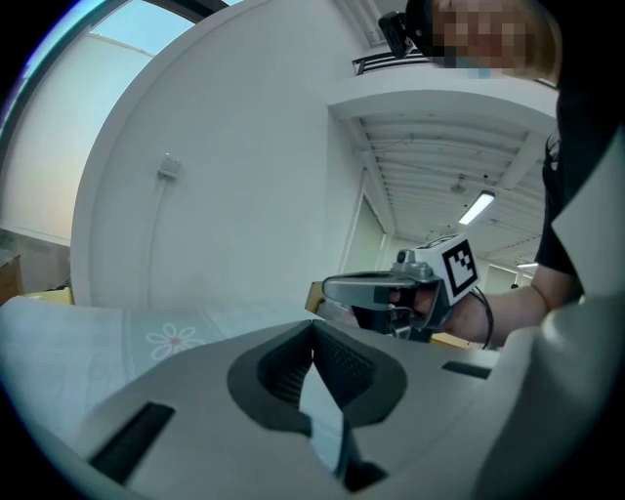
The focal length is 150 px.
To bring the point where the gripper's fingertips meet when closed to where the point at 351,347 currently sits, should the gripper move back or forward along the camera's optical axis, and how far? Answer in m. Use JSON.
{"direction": "back", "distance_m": 0.041}

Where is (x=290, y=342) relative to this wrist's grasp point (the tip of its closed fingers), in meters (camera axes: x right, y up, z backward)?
(-0.022, -0.002, 0.030)

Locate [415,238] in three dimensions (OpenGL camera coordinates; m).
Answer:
(2.769, 0.288, -3.530)

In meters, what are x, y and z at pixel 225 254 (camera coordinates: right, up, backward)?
(-0.463, -0.027, -0.708)

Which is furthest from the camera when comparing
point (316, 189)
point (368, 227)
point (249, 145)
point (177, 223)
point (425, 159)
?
point (368, 227)

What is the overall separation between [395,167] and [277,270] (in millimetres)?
2038

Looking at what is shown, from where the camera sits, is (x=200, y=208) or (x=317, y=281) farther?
(x=317, y=281)

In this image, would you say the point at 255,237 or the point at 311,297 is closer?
the point at 255,237

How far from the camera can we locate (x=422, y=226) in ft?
9.86

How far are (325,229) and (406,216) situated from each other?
2.52 meters

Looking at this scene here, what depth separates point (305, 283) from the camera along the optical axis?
1.34m

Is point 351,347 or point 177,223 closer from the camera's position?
point 351,347

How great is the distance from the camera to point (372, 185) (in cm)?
202.5

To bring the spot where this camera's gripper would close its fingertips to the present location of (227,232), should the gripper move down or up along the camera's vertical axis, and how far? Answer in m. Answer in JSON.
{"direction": "up", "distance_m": 0.138}

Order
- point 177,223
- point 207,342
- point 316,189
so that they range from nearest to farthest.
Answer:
point 207,342
point 177,223
point 316,189

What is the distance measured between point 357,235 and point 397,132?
5.295ft

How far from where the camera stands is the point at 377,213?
2.90 meters

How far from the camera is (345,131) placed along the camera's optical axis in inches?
49.28

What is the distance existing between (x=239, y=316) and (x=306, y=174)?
98.7 cm

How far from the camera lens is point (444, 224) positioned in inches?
99.27

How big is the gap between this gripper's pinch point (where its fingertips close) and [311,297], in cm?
142.3

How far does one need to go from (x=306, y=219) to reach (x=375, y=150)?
1.29 m

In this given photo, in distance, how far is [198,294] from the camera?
625mm

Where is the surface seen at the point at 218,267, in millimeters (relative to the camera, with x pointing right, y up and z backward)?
(-496, -93, -691)

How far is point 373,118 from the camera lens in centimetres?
116.7

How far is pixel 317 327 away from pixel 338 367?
0.101 feet

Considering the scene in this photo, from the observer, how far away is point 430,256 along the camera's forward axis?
14.2cm
